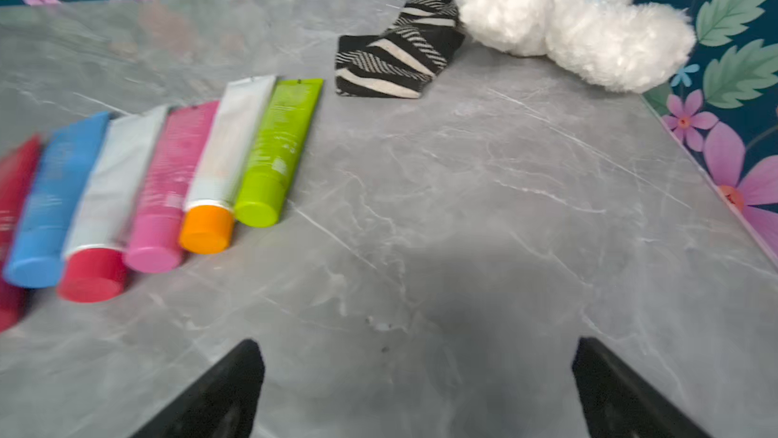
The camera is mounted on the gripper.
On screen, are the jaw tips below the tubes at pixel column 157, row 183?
yes
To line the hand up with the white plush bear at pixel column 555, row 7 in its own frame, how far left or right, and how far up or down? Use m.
right: 0.124 m / up: 0.087 m
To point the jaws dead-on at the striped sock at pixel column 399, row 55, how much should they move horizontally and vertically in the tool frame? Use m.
left: 0.009 m / up: 0.047 m
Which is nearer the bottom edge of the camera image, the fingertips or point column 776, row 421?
point column 776, row 421
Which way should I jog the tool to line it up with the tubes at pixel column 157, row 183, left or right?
left
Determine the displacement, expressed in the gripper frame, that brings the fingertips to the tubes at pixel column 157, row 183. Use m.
left: 0.187 m / down: 0.023 m / forward: 0.146 m
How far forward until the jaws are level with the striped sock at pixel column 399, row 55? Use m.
0.267 m
